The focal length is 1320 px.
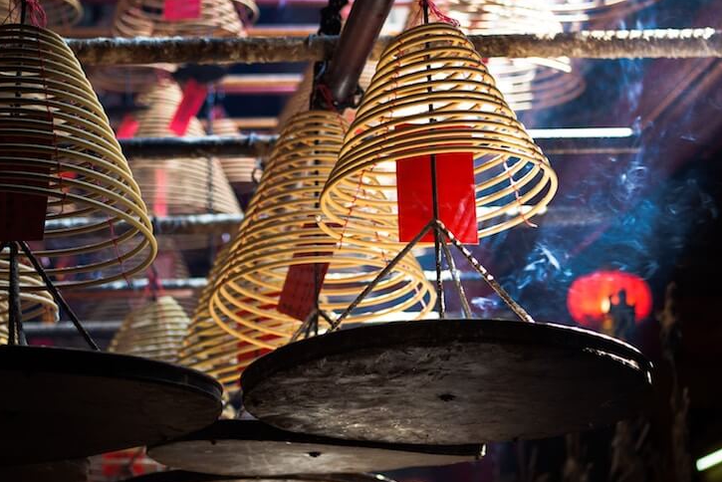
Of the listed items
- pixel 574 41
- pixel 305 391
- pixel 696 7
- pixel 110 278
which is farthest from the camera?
pixel 696 7

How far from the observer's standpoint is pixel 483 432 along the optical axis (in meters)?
2.96

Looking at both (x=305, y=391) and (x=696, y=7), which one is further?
(x=696, y=7)

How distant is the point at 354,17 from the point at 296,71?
639 cm

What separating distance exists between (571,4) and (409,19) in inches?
62.0

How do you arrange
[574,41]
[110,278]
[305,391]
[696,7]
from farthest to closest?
[696,7]
[574,41]
[110,278]
[305,391]

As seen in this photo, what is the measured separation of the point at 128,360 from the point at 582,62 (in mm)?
4177

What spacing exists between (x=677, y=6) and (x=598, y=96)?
1.14 m

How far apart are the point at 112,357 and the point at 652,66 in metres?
3.97

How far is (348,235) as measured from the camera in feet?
11.5

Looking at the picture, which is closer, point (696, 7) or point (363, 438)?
point (363, 438)

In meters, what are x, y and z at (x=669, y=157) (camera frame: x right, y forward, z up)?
(1.38, 5.84, 0.37)

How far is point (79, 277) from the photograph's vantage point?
9617 millimetres

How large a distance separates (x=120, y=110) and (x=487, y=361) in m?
6.89

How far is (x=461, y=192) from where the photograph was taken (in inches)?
117

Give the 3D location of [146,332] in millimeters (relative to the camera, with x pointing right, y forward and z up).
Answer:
(-972, 6047, -413)

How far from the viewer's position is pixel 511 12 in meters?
4.78

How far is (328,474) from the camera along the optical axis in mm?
4185

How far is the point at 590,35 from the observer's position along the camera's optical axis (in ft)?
13.8

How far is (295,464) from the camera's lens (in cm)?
368

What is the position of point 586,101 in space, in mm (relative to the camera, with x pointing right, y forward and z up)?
(1158, 6750, 720)

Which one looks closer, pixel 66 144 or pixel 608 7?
pixel 66 144

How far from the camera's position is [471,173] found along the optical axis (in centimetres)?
298
